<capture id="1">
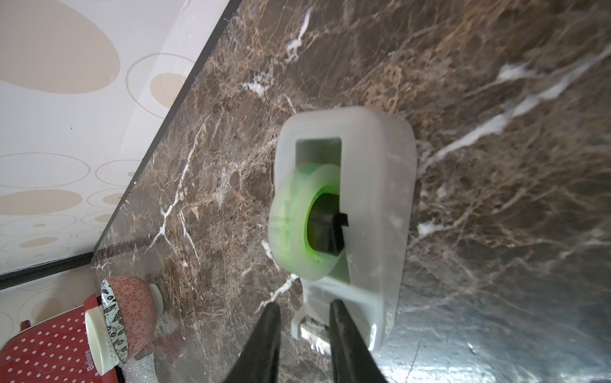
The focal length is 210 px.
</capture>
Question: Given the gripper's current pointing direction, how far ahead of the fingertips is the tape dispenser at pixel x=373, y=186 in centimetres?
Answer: 0.7 cm

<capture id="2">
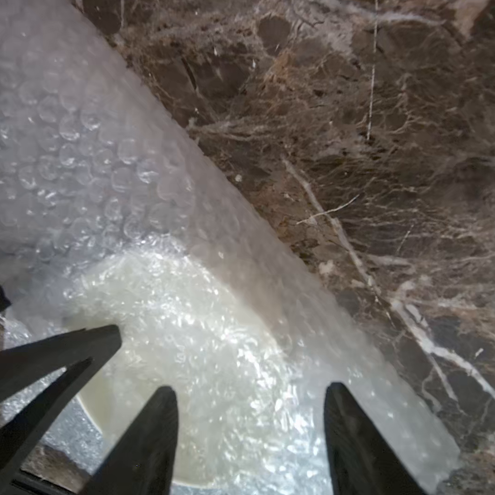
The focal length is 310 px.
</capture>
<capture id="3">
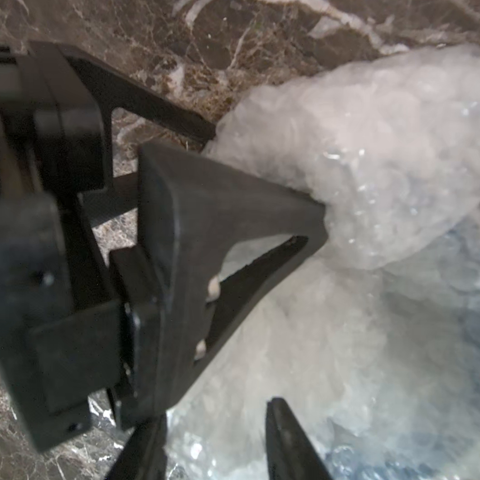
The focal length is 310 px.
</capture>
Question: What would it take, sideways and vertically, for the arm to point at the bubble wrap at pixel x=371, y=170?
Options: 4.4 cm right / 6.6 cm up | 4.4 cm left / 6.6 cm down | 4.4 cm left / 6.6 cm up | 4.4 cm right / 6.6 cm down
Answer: 4.4 cm right / 6.6 cm up

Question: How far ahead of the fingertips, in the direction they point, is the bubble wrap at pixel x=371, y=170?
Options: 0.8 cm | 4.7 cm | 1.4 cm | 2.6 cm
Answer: 2.6 cm

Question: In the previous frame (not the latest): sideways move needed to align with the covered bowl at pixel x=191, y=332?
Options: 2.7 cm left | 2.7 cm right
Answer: 2.7 cm left

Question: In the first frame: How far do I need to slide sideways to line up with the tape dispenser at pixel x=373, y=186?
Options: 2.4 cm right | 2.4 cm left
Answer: 2.4 cm right

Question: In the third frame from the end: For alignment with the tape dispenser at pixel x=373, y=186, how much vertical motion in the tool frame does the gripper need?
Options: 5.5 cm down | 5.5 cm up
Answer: 5.5 cm up

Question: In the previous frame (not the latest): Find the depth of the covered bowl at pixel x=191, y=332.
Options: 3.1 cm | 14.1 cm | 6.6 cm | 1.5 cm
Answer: 14.1 cm

